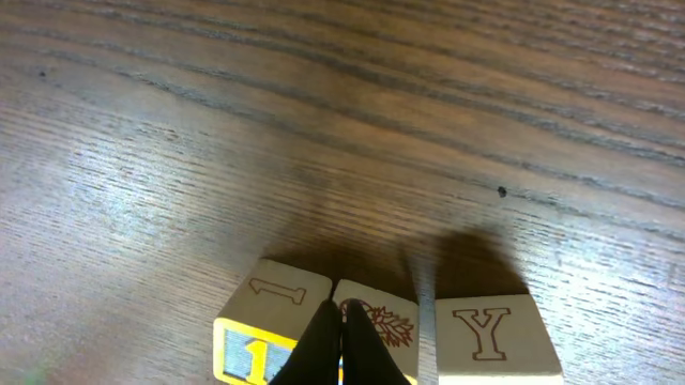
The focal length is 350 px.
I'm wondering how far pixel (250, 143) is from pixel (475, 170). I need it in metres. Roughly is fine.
0.07m.
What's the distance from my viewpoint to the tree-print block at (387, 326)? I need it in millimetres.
110mm.
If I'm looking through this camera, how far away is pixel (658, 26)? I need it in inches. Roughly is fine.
3in.
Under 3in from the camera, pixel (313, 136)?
No.
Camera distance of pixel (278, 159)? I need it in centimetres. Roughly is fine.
11cm.
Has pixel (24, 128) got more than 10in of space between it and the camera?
No.
